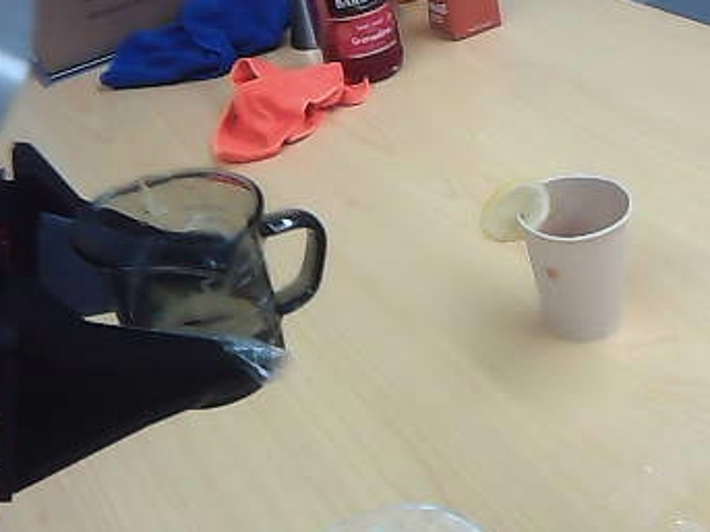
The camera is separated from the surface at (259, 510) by 564 mm.
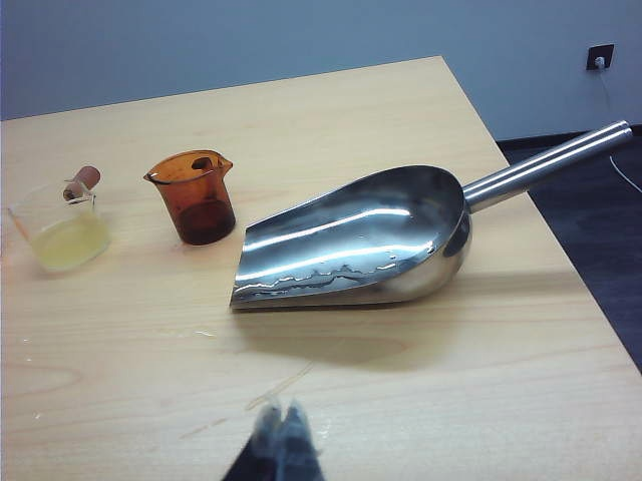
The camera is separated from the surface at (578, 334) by 251 mm.
